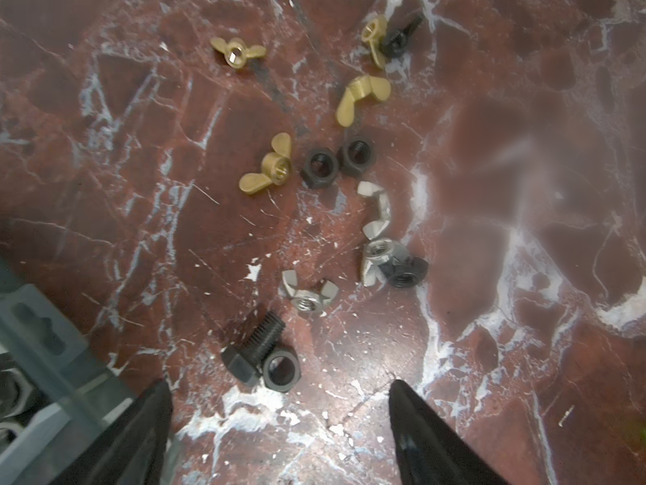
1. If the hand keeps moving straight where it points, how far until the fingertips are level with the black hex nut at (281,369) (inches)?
About 2.3 in
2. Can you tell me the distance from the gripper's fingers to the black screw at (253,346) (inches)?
About 2.8 in
